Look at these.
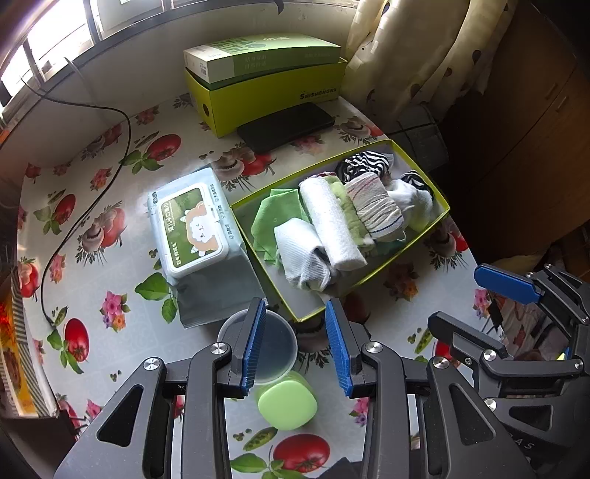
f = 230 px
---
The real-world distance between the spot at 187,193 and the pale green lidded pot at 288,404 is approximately 23.1 centimeters.
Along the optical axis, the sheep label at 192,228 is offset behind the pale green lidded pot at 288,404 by 4.2 centimeters.
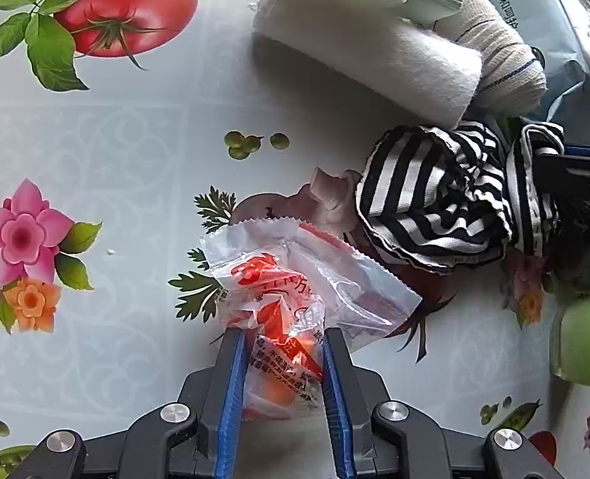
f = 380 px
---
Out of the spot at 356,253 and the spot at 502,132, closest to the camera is the spot at 356,253.
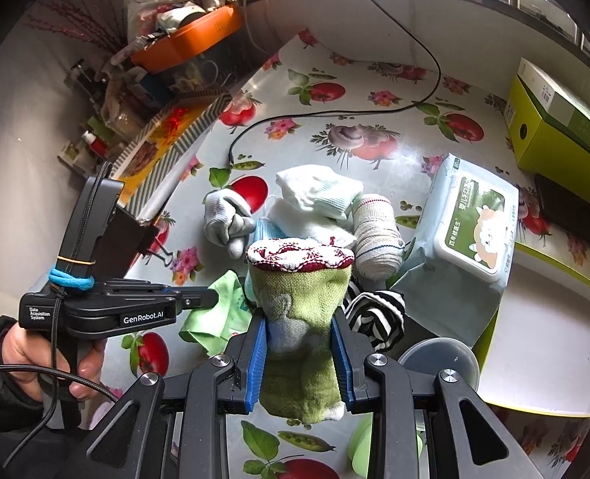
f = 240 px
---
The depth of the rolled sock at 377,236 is 19.6 centimeters.
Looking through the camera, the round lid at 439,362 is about 12.9 centimeters away.
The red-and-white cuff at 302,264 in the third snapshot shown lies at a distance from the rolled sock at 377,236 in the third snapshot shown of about 11.4 centimeters.
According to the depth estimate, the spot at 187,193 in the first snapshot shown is 22.1 centimeters from the camera.
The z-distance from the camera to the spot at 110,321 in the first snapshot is 21.9 centimeters.
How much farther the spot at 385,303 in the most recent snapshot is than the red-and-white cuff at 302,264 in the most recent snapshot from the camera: 6.7 centimeters.
